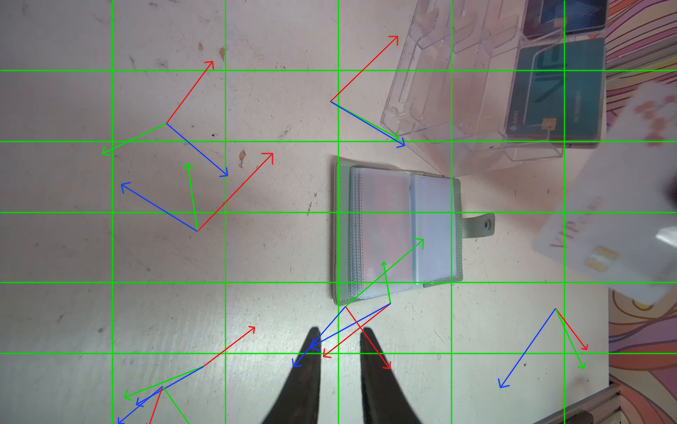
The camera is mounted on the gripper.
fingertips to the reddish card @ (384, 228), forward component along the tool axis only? 10.9 cm
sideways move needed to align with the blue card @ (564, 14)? right: 20.3 cm
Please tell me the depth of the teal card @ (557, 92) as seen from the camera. 19.2 cm
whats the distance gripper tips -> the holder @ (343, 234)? 9.7 cm
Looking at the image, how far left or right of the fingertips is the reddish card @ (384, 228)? right: 3.9 cm
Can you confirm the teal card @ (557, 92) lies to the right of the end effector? yes
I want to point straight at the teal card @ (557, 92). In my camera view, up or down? up
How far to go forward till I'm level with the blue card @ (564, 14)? 19.6 cm
